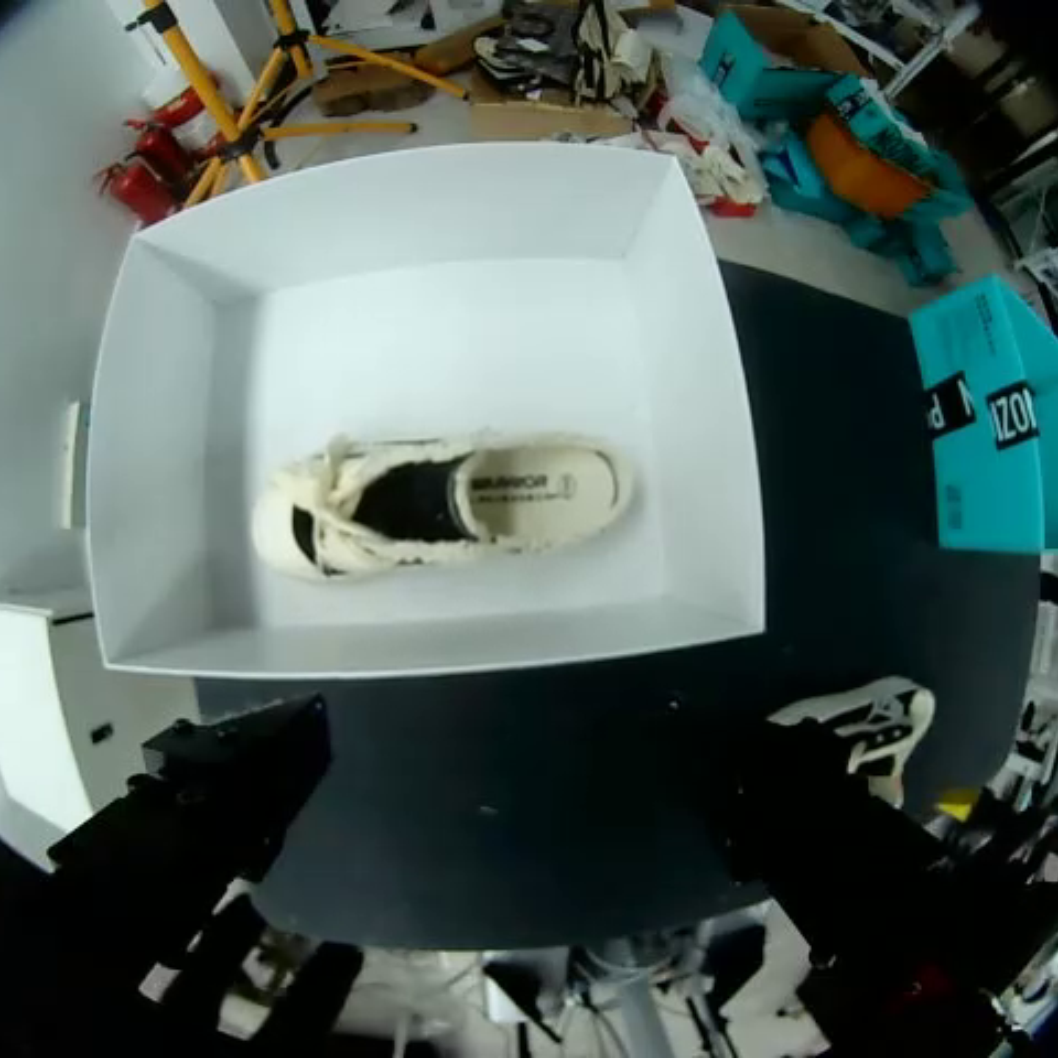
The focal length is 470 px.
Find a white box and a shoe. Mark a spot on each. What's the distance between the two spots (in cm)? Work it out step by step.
White box: pixel (444, 292), depth ~ 33.9 cm
Shoe: pixel (360, 508), depth ~ 28.5 cm
Gap in the image plane ~ 18.7 cm
Depth gap = 33.9 - 28.5 = 5.4 cm
Total distance = sqrt(gap in the image plane**2 + depth gap**2) = sqrt(18.7**2 + 5.4**2) = 19.5 cm
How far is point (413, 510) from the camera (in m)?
0.281
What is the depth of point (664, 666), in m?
0.346
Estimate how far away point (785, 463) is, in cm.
34.7
